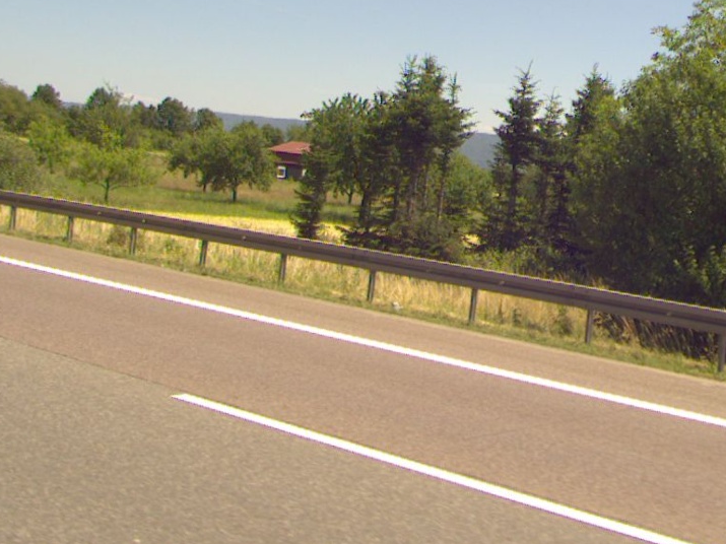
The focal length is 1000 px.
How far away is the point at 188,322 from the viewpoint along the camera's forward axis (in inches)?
460

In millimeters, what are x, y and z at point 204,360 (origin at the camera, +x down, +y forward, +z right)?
(741, 9217, -1340)

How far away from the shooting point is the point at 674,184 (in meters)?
16.4

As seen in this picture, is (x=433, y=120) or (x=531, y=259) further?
(x=531, y=259)

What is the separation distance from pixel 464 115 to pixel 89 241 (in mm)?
13940

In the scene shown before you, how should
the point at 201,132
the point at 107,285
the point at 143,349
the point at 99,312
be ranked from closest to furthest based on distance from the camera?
the point at 143,349 → the point at 99,312 → the point at 107,285 → the point at 201,132

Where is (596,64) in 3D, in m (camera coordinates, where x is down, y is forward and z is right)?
(-9.26, 45.14, 10.86)

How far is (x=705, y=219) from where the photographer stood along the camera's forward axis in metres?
17.8

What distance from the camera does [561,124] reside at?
38.7 meters

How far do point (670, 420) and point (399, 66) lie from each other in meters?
28.2

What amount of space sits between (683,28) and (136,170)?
30.6m

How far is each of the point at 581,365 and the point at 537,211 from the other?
27.9 m

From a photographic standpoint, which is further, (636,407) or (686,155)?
(686,155)

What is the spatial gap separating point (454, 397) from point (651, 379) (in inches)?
139

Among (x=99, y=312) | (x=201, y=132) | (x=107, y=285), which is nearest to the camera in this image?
(x=99, y=312)

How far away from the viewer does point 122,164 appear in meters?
54.5

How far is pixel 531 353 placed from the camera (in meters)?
12.3

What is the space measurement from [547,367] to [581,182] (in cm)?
673

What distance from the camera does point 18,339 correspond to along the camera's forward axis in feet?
30.4

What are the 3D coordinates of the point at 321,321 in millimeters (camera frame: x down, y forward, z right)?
(597, 13206, -484)

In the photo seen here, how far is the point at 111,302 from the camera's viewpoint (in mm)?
12742

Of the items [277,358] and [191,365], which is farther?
[277,358]

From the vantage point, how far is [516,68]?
39.0 m
